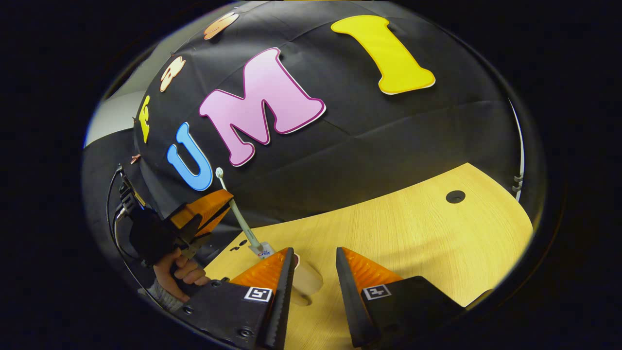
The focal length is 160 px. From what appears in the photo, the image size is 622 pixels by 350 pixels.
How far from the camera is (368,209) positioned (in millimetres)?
428

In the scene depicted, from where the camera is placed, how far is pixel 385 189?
0.429 metres

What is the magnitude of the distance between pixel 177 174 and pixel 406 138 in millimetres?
974

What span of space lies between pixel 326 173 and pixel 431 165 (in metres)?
0.313

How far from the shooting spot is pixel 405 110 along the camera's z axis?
29.3 centimetres

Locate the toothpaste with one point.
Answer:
(264, 251)

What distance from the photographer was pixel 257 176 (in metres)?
0.492

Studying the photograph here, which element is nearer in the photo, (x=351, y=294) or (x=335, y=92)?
(x=351, y=294)

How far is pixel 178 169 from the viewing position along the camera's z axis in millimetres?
574

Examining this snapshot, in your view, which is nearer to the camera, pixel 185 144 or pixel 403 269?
pixel 403 269

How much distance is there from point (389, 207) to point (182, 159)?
83.2 centimetres

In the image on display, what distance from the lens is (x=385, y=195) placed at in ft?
1.438

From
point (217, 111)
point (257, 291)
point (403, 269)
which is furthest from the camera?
point (217, 111)

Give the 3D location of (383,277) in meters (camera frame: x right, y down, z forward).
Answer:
(0.048, 0.074, 0.077)

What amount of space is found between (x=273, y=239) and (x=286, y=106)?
0.516 m

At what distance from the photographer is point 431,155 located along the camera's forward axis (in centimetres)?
33.3

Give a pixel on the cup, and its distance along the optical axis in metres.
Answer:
(307,281), 0.227 metres

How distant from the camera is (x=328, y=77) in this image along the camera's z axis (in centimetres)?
29.4

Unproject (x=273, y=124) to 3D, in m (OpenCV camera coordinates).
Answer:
(-0.102, -0.166, 0.385)
